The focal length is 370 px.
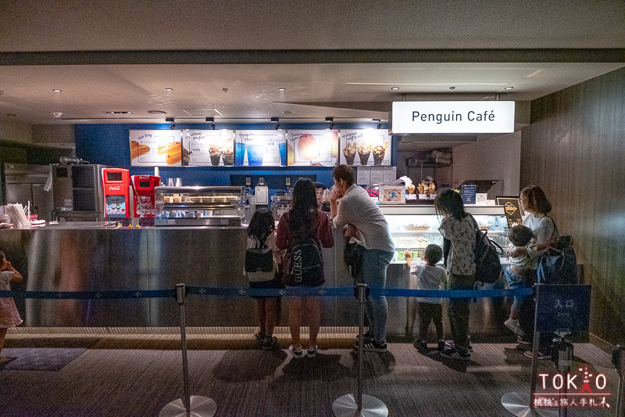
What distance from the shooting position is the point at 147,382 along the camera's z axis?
328cm

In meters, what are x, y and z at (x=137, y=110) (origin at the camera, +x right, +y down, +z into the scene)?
(-2.99, -1.67, 6.30)

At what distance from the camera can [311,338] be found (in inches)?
145

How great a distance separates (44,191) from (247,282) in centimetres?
734

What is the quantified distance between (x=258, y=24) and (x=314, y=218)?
1.75 metres

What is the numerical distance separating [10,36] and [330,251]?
12.1 ft

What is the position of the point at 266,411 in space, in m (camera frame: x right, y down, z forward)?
(-0.36, 1.56, 2.83)

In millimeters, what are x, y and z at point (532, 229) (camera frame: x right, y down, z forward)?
(2363, 227, 3957)

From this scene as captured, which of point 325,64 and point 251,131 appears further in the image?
point 251,131

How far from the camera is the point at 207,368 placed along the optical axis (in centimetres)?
352

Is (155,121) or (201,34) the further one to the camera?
(155,121)

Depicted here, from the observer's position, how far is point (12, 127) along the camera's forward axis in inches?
291

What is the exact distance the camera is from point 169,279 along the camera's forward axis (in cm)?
427

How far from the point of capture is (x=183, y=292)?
9.38 feet

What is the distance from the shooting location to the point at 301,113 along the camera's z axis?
6.55 metres

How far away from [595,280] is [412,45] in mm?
3368

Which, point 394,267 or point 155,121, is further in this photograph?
point 155,121

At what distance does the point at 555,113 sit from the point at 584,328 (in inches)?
137

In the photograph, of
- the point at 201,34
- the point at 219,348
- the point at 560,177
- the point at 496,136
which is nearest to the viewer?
the point at 201,34

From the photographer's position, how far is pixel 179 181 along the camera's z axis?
7.30m

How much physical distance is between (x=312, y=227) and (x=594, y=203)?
3.33 m

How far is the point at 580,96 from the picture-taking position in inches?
177

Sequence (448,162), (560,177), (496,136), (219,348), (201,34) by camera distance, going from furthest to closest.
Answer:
(448,162) > (496,136) > (560,177) > (219,348) > (201,34)
